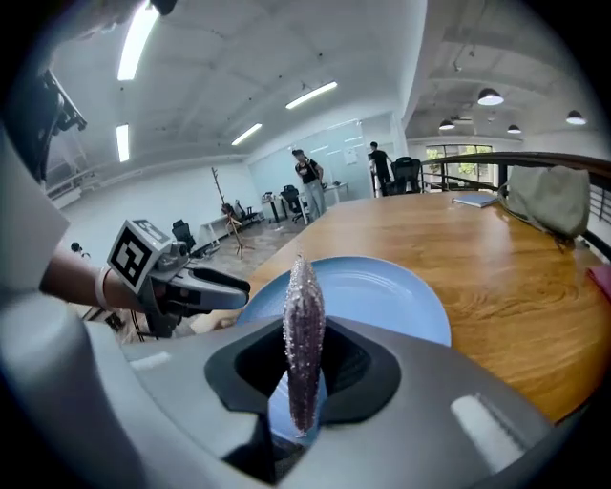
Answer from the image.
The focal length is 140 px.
Of pixel (x=198, y=223) and pixel (x=204, y=290), the lower depth value goes to pixel (x=204, y=290).
Checking the plate at (x=382, y=296) against the scrubber at (x=304, y=334), the one with less depth is the scrubber.
Comparing how far pixel (x=174, y=276) and pixel (x=212, y=146) are from the camera, the nearer is pixel (x=174, y=276).
In camera coordinates, pixel (x=255, y=155) has a depth of 4.50 m.
